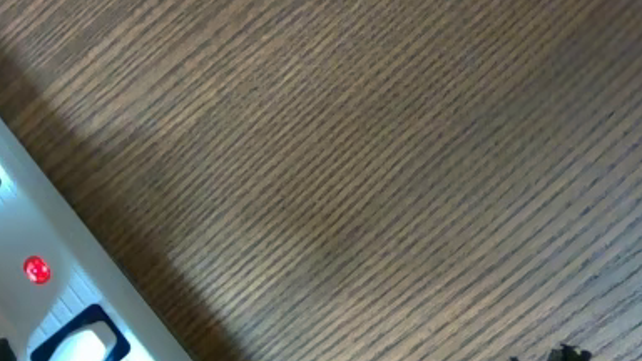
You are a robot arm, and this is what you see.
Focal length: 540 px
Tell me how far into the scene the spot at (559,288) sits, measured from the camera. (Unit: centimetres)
That's 14.5 centimetres.
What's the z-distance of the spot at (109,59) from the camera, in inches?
I'd say 5.9 inches.
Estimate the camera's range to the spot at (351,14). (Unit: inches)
I'd say 5.8 inches.
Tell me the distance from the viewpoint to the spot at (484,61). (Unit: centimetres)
Around 14.4 centimetres.
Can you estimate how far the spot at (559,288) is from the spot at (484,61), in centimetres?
My estimate is 6.2 centimetres.
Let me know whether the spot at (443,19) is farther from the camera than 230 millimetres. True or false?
false
